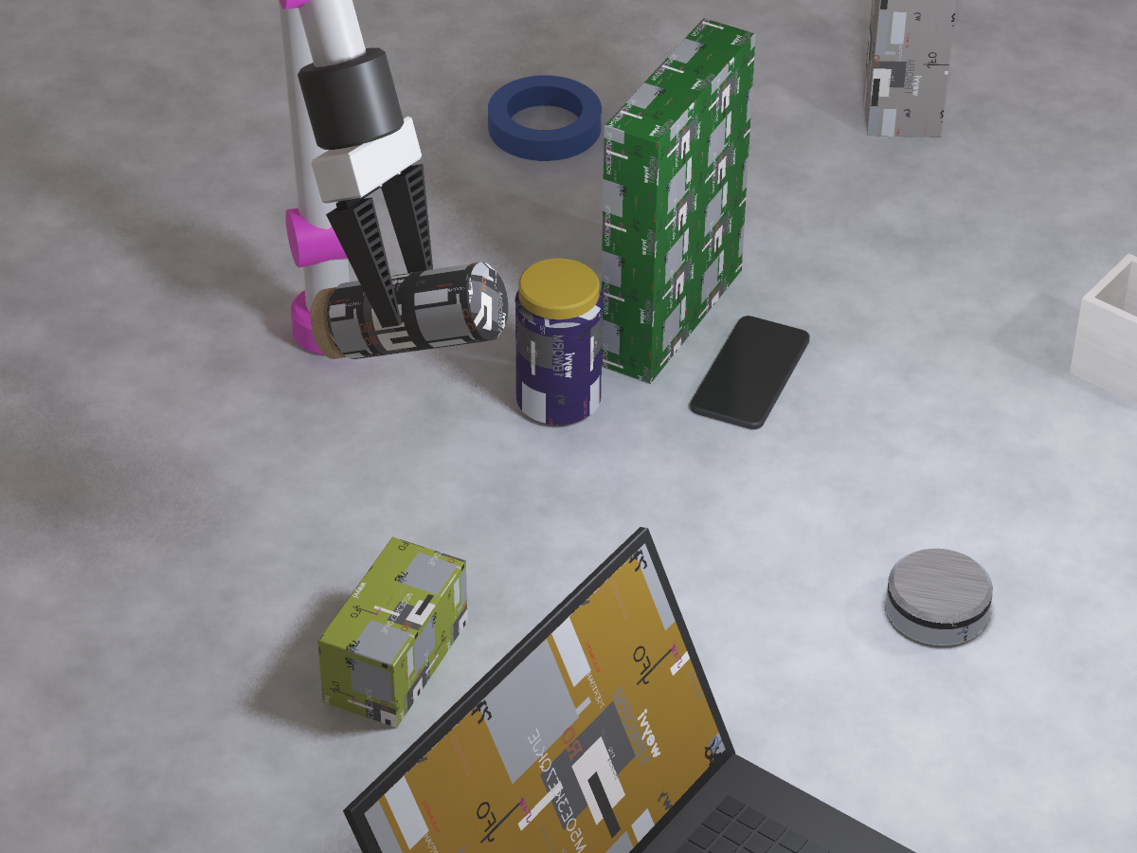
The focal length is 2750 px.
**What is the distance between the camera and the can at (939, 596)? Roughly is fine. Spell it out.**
seven feet

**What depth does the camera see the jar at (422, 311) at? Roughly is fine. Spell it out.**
seven feet

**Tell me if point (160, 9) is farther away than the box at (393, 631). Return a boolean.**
true

